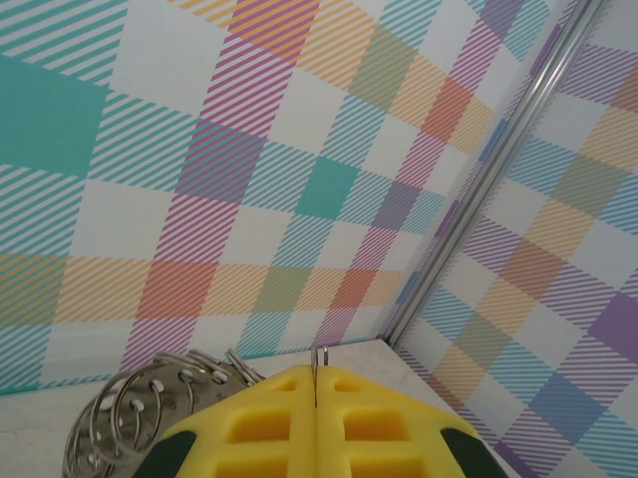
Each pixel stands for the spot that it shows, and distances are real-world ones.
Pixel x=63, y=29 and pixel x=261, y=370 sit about 51 centimeters from each other.
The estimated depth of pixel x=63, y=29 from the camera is 31 centimeters.
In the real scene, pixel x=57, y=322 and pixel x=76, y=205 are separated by 14 centimeters, point to point.
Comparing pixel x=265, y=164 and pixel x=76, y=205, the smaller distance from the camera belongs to pixel x=76, y=205.
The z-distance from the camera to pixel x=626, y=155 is 65 centimeters.
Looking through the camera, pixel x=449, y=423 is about 6 centimeters away.
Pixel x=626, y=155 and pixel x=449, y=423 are 78 centimeters apart.
